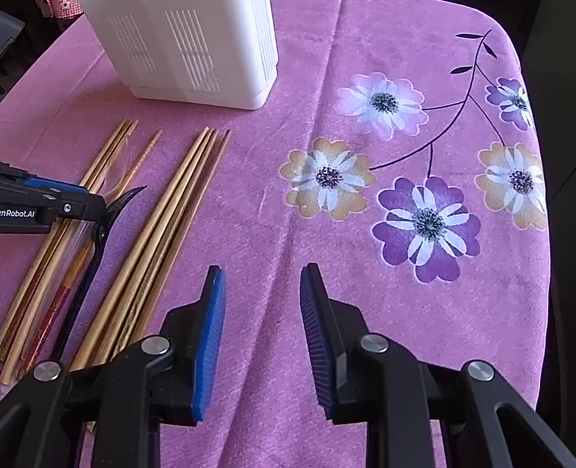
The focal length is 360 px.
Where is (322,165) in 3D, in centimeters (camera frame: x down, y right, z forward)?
(-4.6, 2.3, 23.6)

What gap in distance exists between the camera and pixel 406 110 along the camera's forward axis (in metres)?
0.253

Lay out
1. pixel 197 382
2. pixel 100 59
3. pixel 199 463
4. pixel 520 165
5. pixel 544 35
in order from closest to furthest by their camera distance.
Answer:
1. pixel 197 382
2. pixel 199 463
3. pixel 520 165
4. pixel 100 59
5. pixel 544 35

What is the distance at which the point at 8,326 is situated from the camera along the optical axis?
0.197m

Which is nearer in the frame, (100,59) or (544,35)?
(100,59)

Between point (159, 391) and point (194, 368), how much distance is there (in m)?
0.010

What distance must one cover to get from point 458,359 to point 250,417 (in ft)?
0.379

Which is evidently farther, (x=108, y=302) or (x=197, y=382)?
(x=108, y=302)

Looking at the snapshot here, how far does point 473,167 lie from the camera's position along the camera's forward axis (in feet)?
0.742

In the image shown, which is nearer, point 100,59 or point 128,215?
point 128,215

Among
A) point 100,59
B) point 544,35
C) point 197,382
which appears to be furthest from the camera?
point 544,35

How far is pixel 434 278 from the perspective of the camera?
7.73 inches

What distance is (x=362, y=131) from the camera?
0.247 metres

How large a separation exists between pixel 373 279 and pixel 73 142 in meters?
0.275

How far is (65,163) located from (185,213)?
139 millimetres

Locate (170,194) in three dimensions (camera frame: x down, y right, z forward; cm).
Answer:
(-2.6, -8.0, 23.4)

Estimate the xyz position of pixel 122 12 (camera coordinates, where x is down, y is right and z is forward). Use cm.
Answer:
(-15.1, -11.3, 19.2)

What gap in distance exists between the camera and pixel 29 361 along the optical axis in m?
0.187

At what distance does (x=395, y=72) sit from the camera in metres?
0.272

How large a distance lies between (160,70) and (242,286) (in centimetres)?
17.6

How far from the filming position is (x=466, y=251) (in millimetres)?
201

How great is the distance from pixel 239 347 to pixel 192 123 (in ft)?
0.577

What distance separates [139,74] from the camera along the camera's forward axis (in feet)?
0.830
